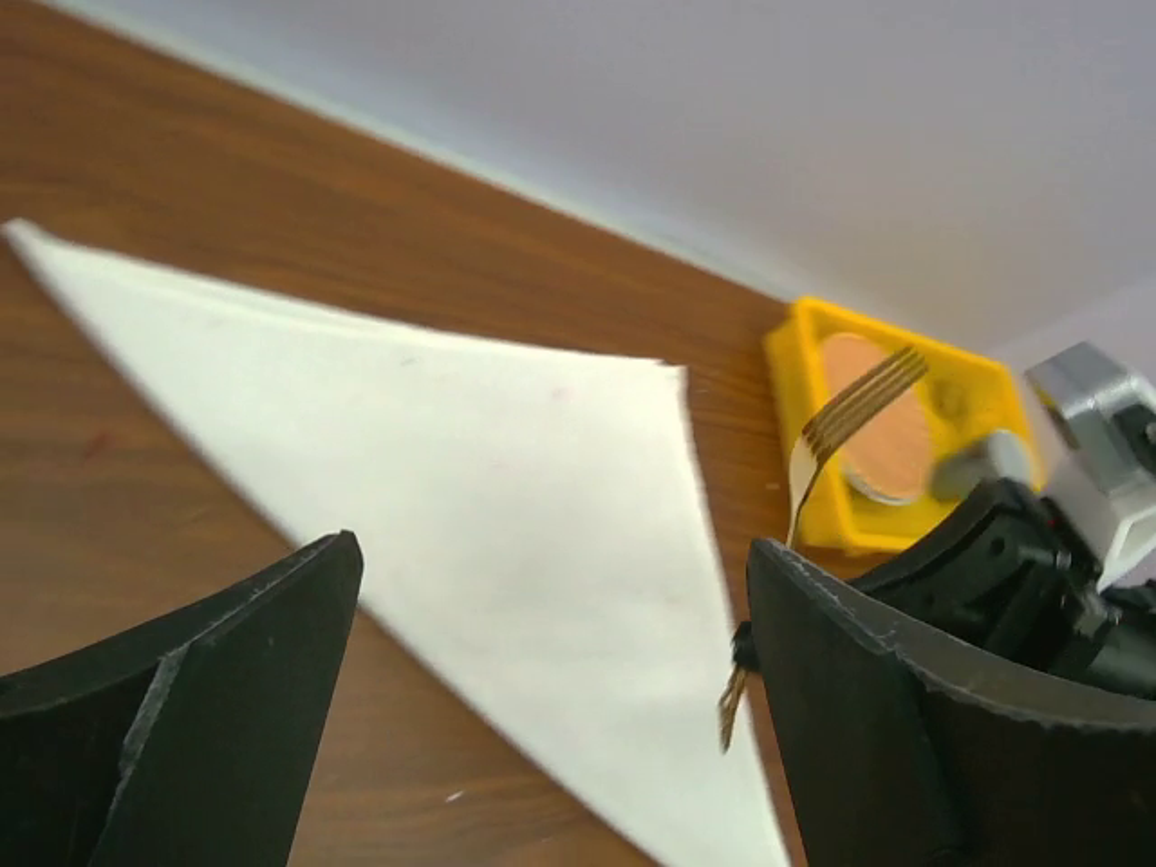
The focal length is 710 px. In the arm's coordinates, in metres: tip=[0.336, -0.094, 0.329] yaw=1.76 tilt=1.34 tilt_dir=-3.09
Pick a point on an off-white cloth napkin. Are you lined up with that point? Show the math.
Off-white cloth napkin: at (515, 486)
Going straight down, the gripper lands at: (286, 701)
Error right in the image ≈ 0.129 m
Error up in the image ≈ 0.154 m
Image right, in the arm's axes = (cos(yaw), sin(yaw)) = (cos(1.76), sin(1.76)) = (-0.188, 0.982)
Image up, in the arm's axes = (-sin(yaw), cos(yaw)) = (-0.982, -0.188)
Move = error right × image right + error up × image up = 0.129 × (-0.188, 0.982) + 0.154 × (-0.982, -0.188) = (-0.175, 0.098) m
Goal = tip + move = (0.336, -0.094) + (-0.175, 0.098) = (0.161, 0.004) m
Length of the move = √((-0.175)² + 0.098²) = 0.201 m
Lined up (within 0.02 m)? 0.201 ≥ 0.02, so no
